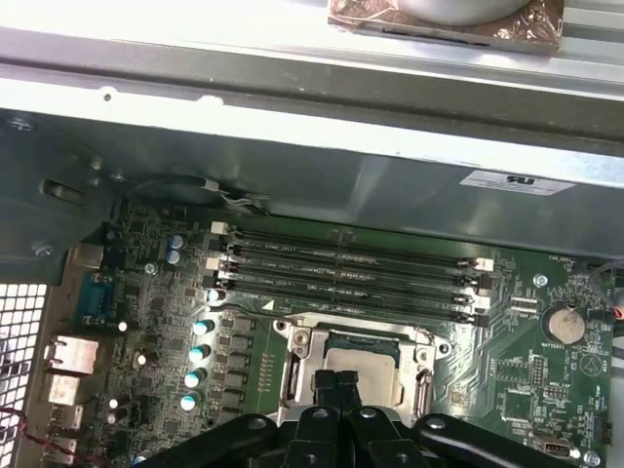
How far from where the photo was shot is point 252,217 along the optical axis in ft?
0.758

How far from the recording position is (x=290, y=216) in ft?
0.751

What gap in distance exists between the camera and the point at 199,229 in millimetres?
232

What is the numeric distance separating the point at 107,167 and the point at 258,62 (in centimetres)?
11.7

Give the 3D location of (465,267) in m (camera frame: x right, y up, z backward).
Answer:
(0.088, -0.017, -0.219)

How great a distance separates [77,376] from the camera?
0.644 ft

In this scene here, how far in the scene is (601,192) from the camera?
11.7cm

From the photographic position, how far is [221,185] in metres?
0.194

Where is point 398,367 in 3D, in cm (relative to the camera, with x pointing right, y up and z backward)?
(4.9, -7.1, -21.3)

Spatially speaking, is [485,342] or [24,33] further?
[485,342]

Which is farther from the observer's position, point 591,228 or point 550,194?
point 591,228

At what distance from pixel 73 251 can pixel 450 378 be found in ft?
0.721

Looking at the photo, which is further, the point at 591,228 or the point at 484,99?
the point at 591,228

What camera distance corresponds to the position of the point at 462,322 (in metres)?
0.220

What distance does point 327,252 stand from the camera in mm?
228

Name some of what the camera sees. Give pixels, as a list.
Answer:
- cpu (363, 364)

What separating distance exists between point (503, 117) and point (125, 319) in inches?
8.69

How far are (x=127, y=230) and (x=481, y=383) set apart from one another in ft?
0.741
